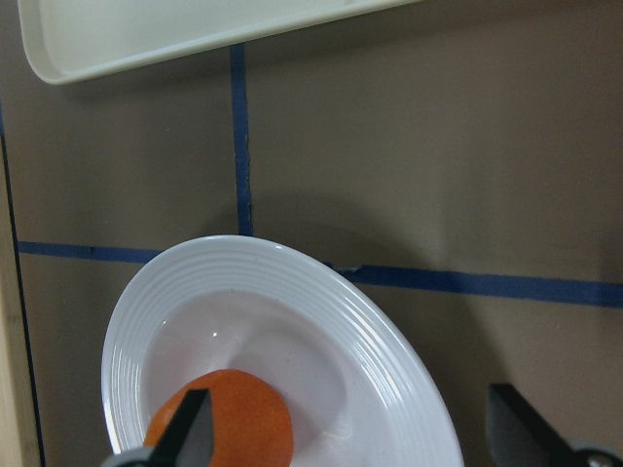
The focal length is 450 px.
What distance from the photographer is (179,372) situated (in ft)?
0.908

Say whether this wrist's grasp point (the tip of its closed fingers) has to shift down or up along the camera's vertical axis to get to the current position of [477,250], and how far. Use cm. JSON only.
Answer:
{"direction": "up", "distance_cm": 5.0}

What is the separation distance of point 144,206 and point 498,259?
0.717ft

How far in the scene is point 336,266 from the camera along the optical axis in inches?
9.27

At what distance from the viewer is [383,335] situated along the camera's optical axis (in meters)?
0.193

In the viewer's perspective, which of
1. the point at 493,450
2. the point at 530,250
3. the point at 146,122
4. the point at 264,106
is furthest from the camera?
the point at 146,122

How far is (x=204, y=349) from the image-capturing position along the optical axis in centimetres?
26.8

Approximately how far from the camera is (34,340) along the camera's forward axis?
38.4 cm

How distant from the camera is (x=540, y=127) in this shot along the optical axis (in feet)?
0.602

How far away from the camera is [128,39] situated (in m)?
0.280

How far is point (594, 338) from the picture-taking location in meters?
0.184

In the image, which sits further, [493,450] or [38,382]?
[38,382]

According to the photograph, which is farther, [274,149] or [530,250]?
[274,149]

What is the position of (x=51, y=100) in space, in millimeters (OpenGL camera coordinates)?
(-191, 97, -329)

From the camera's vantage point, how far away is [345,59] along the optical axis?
8.59 inches

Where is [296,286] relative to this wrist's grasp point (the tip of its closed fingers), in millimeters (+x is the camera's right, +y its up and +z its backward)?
(-20, 33, -52)

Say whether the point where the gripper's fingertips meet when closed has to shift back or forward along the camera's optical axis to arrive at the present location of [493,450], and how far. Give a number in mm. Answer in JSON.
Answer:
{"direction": "back", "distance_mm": 18}

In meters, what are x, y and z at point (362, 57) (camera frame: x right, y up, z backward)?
(0.023, 0.083, -0.214)

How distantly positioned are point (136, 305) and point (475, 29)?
22.7 cm

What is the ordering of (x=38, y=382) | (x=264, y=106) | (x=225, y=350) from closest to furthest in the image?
(x=264, y=106) → (x=225, y=350) → (x=38, y=382)

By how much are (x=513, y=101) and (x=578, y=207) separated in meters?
0.050

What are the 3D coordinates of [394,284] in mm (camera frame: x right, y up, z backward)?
(40, -25, -222)

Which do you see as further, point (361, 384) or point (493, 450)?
point (361, 384)

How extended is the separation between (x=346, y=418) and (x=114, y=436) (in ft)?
0.525

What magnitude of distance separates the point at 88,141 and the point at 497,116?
0.873 ft

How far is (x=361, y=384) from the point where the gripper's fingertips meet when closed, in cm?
5.6

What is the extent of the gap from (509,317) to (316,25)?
0.540ft
